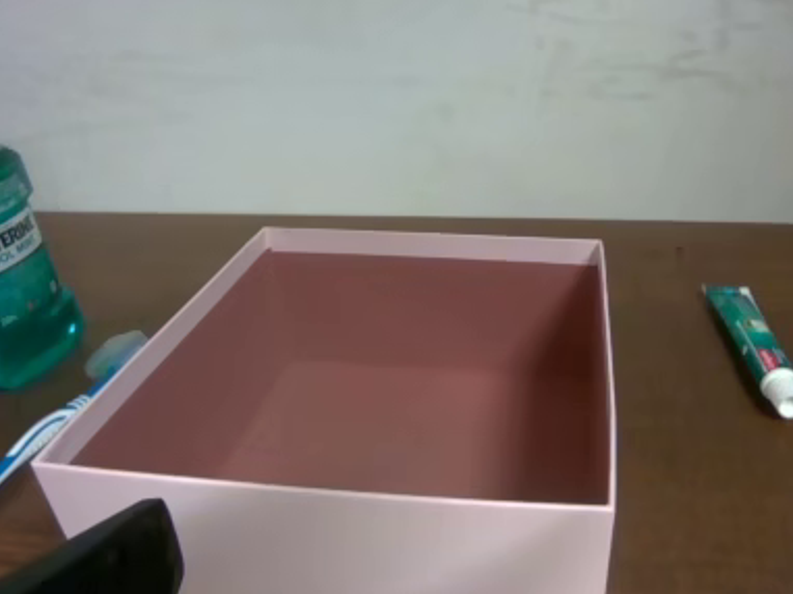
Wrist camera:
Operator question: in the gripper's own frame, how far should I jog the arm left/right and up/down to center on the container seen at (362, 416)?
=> Move the gripper 8.0cm left and 15.4cm down.
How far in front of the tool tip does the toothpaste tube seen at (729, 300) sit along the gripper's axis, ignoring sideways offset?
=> About 35.1cm along the axis.
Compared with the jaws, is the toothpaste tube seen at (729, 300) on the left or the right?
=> That's right.
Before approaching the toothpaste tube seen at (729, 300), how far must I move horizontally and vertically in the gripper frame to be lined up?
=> Go 15.6cm right and 13.0cm down.
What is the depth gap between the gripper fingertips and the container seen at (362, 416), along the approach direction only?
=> About 24.6cm along the axis.
